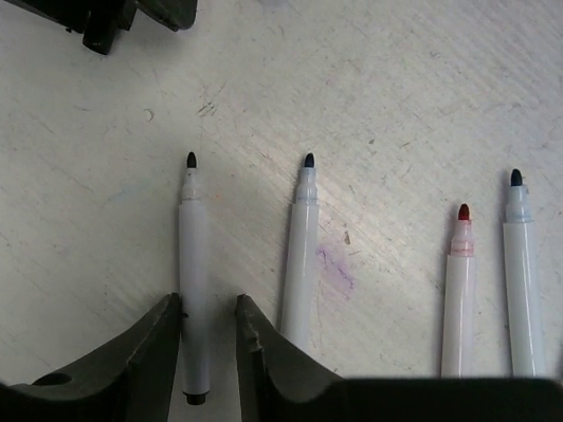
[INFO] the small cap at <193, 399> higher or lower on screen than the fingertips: lower
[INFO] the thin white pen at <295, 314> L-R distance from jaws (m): right 0.03
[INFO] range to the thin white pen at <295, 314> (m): 0.15
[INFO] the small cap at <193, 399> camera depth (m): 0.15
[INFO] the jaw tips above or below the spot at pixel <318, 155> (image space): below
